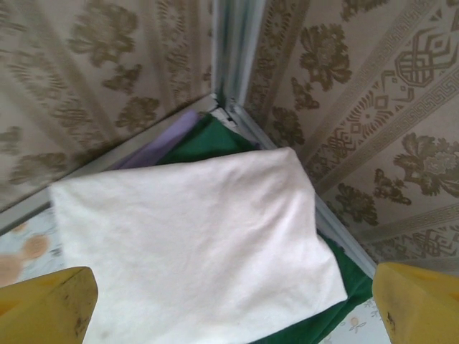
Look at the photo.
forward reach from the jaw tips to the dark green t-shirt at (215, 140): 265 mm
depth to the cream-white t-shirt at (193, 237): 296 mm
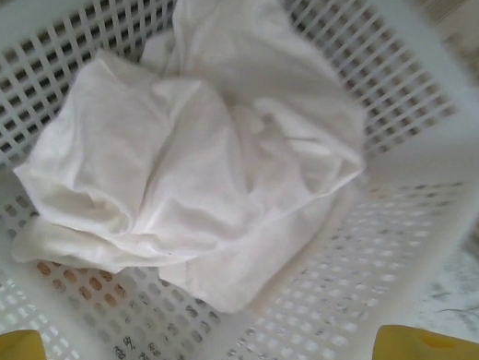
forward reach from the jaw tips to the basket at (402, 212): 171 mm
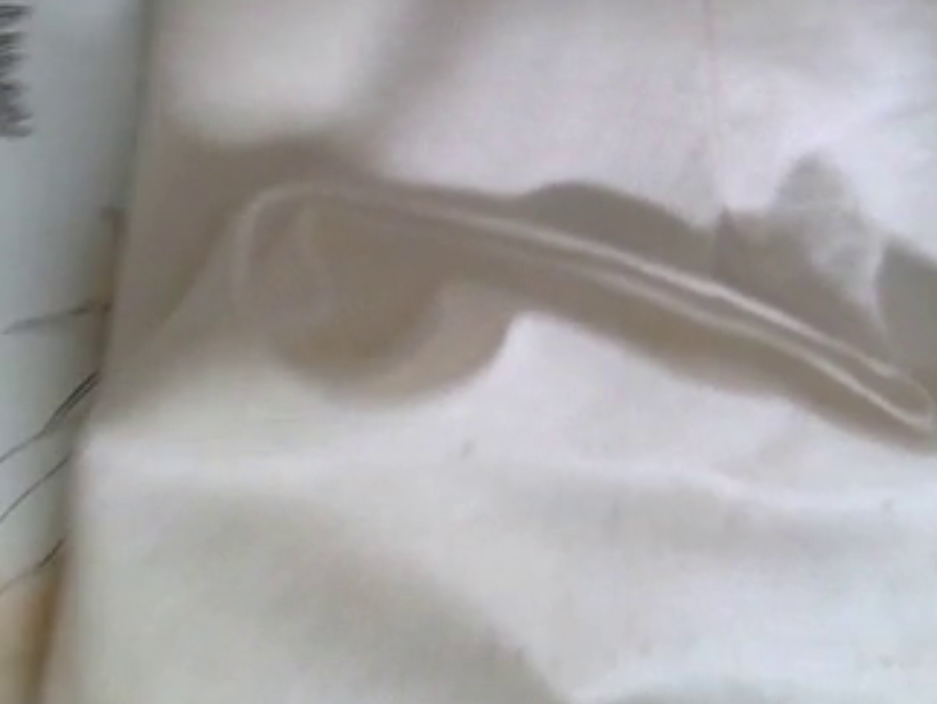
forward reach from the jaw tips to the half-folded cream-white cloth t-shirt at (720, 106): 65 mm
